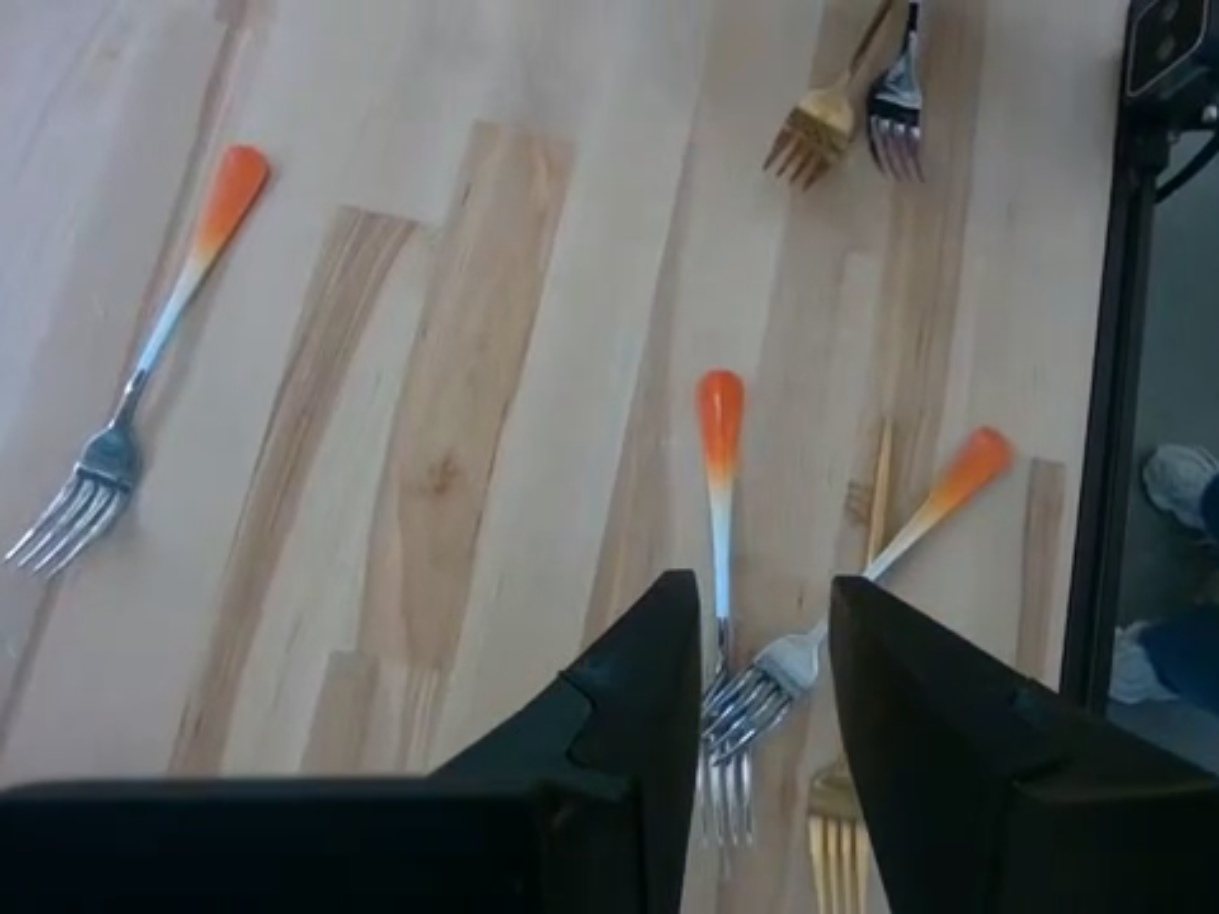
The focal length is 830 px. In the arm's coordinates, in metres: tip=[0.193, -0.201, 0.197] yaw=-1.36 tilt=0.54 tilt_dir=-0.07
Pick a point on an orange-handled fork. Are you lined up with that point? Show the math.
Orange-handled fork: pixel (90, 503)
Where the gripper would land: (633, 606)
Error right in the image: about -0.197 m
Error up in the image: about 0.037 m
Image right, in the arm's axes = (cos(yaw), sin(yaw)) = (cos(-1.36), sin(-1.36)) = (0.209, -0.978)
Image up, in the arm's axes = (-sin(yaw), cos(yaw)) = (0.978, 0.209)
Move = error right * image right + error up * image up = -0.197 * (0.209, -0.978) + 0.037 * (0.978, 0.209) = (-0.005, 0.200) m
New position = tip + move = (0.193, -0.201) + (-0.005, 0.200) = (0.188, -0.001) m
Length of the move = sqrt((-0.005)^2 + 0.200^2) = 0.200 m
Lined up (within 0.02 m)? 0.200 >= 0.02, so no
